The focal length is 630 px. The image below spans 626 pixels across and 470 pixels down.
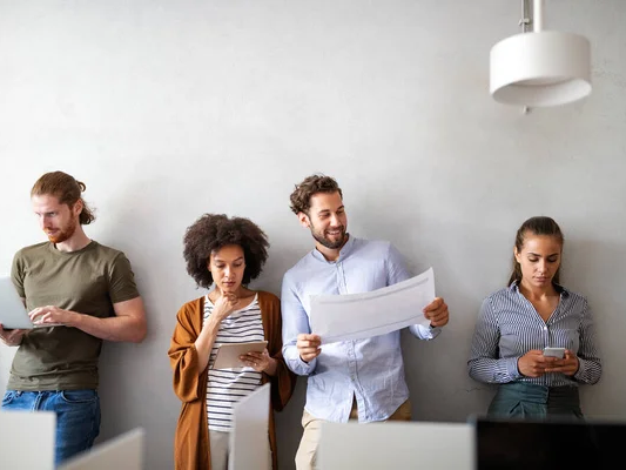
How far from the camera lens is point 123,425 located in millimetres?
3337

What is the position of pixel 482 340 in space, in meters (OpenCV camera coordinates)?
(0.79, 0.49, 2.93)

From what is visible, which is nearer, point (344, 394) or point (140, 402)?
point (344, 394)

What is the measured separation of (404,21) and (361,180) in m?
0.83

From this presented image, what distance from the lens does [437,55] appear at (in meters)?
3.15

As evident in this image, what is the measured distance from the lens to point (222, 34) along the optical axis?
336cm

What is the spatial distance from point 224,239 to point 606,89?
196cm

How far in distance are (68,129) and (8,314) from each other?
118 cm

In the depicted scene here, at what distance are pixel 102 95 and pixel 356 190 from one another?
4.97 ft

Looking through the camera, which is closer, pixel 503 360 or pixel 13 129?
pixel 503 360

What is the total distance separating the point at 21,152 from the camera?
11.6ft

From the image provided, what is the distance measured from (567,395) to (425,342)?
2.20 ft

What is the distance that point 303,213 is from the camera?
116 inches

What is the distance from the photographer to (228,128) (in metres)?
3.33

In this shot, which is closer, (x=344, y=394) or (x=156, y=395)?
(x=344, y=394)

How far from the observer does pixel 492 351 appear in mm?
2909

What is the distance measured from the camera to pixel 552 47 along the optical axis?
6.29ft

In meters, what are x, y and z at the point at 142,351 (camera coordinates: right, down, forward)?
(-0.91, 0.62, 3.35)

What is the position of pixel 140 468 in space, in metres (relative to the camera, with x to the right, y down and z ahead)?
(-0.42, 0.56, 1.52)

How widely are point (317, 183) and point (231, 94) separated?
83 centimetres

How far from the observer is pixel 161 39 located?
3.42 m
